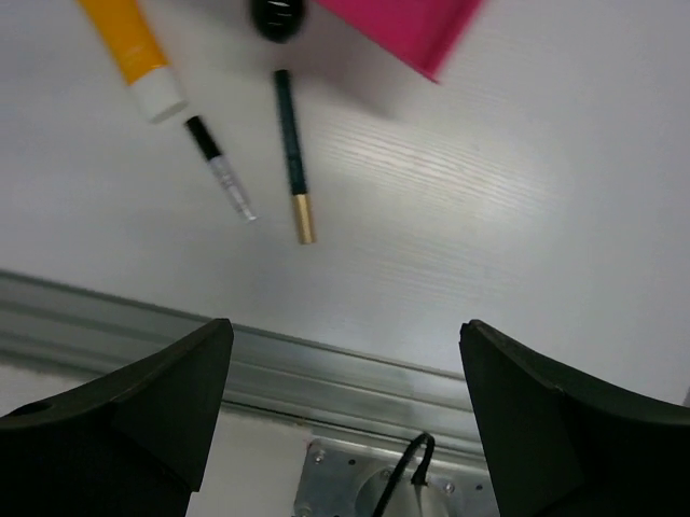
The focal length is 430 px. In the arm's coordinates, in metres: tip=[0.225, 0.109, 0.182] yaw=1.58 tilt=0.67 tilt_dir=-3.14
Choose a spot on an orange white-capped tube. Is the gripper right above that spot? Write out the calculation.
Orange white-capped tube: pixel (121, 24)
Spot straight below the gripper: (345, 244)
Error right in the image ≈ -0.160 m
Error up in the image ≈ 0.161 m
Image right, in the arm's axes = (cos(yaw), sin(yaw)) = (cos(1.58), sin(1.58)) = (-0.009, 1.000)
Image up, in the arm's axes = (-sin(yaw), cos(yaw)) = (-1.000, -0.009)
Move = error right × image right + error up × image up = -0.160 × (-0.009, 1.000) + 0.161 × (-1.000, -0.009) = (-0.160, -0.161) m
Goal = tip + move = (0.225, 0.109) + (-0.160, -0.161) = (0.065, -0.052) m
Distance to move = √((-0.160)² + (-0.161)²) = 0.227 m
Lined up (within 0.02 m)? 0.227 ≥ 0.02, so no
